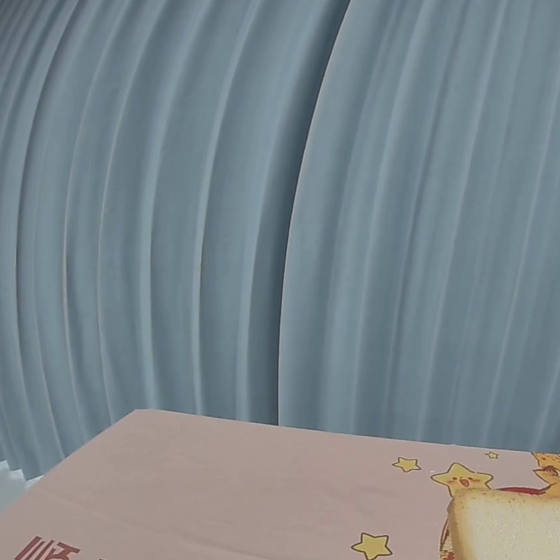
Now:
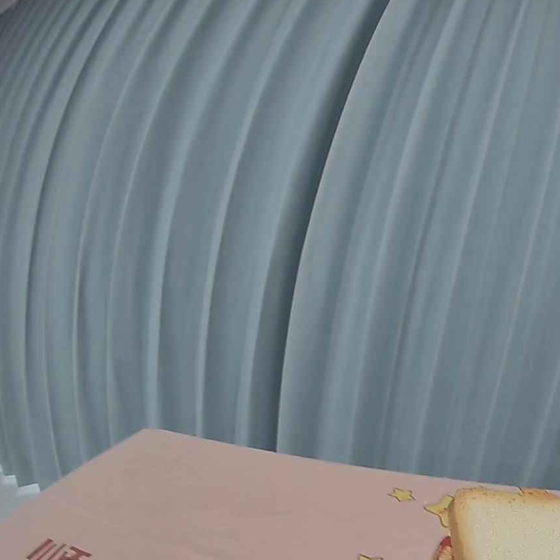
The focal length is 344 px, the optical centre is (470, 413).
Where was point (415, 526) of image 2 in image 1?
[422, 499]
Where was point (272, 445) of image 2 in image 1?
[274, 418]
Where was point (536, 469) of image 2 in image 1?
[546, 432]
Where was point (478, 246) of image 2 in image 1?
[479, 200]
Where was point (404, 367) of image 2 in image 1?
[406, 330]
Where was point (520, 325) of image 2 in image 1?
[527, 282]
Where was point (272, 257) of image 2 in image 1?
[262, 224]
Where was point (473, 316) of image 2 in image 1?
[476, 275]
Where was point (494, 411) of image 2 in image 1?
[502, 373]
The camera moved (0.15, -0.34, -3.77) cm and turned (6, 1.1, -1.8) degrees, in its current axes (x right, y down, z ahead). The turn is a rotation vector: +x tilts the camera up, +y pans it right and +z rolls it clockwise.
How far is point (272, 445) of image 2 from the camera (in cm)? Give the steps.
Match in image 1: (274, 418)
Lens distortion: too large to triangulate
Depth ≈ 98.2 cm
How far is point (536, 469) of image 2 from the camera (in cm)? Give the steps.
Match in image 1: (546, 432)
Lens distortion: small
With the camera's turn undone = (546, 432) rotated by (-6, -1.1, 1.8) degrees = (539, 471)
Disparity in x = 539 − 536 = 3 px, too small to triangulate
Depth ≈ 118.1 cm
